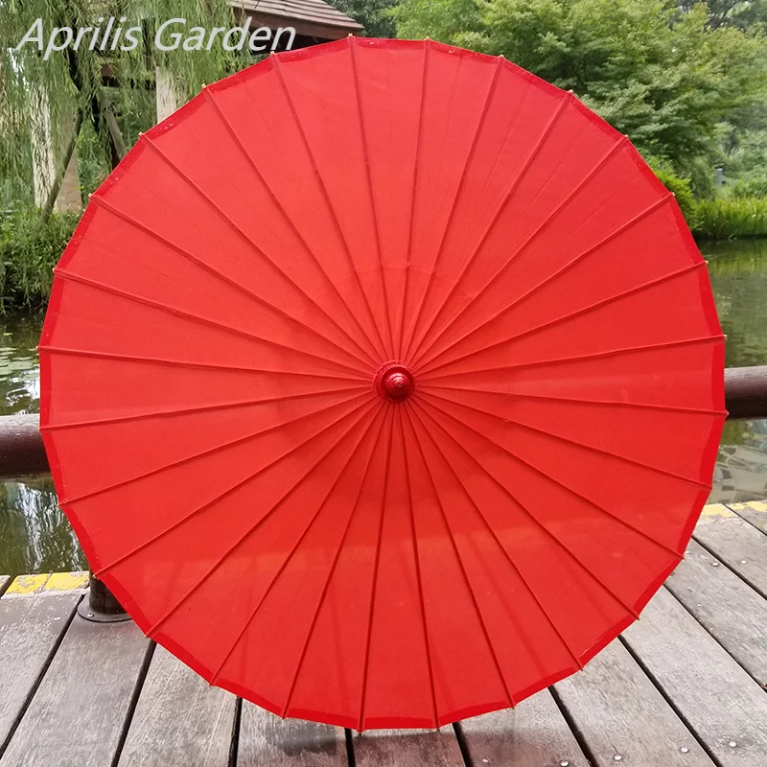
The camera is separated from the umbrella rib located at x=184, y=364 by 1.3 m.
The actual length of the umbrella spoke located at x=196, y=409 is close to 0.4 m.
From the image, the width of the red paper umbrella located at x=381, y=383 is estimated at 0.8 m.
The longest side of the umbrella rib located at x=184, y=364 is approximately 0.4 m.
